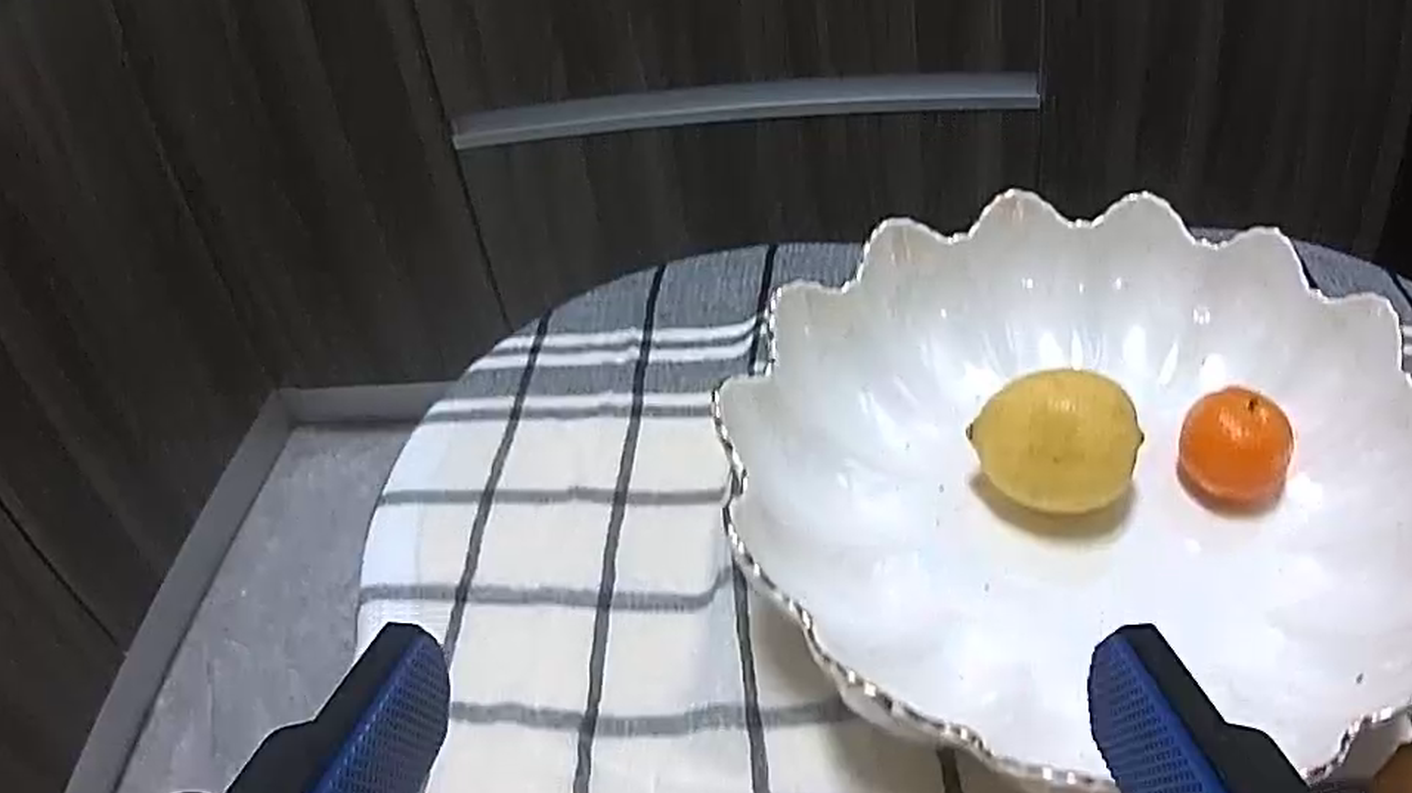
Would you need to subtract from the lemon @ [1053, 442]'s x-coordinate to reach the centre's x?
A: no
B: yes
B
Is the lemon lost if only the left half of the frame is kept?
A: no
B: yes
B
